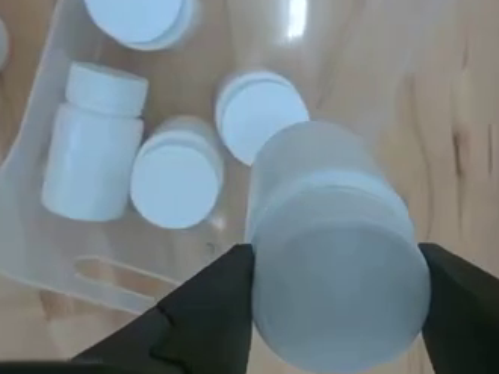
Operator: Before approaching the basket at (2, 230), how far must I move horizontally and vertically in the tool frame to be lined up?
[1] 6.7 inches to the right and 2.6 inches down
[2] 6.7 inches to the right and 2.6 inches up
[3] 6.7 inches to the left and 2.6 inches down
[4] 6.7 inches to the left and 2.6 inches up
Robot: [3]
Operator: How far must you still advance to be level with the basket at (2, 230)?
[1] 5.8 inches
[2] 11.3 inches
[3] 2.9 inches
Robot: [1]
